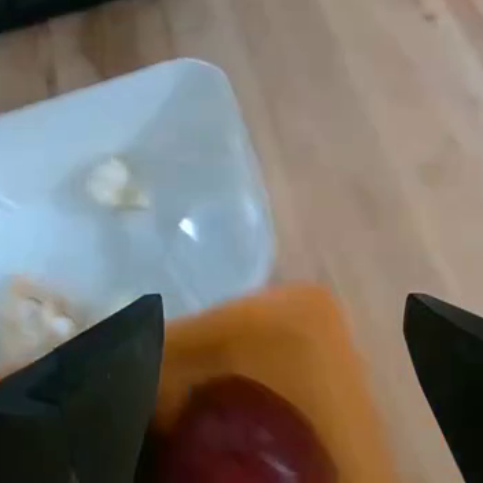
Q1. From the jaws, how far left or right is the orange bin @ 272,338?
A1. left: 1 mm

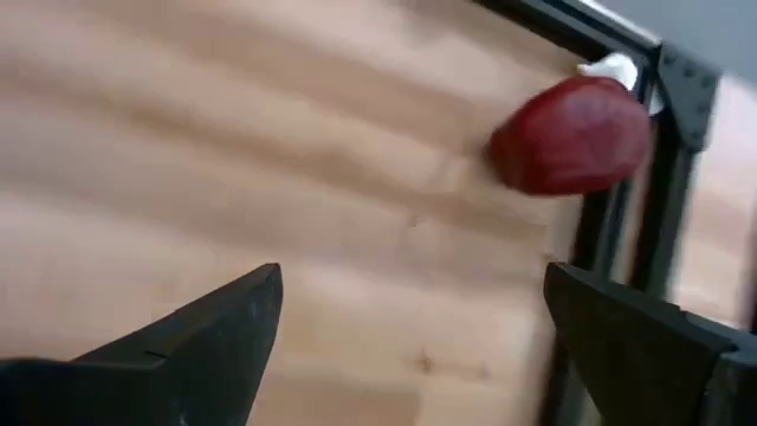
Q2. From the jaws, how far left or right is the black frame rail @ 576,27?
1: right: 112 mm
2: left: 112 mm
A2. 1

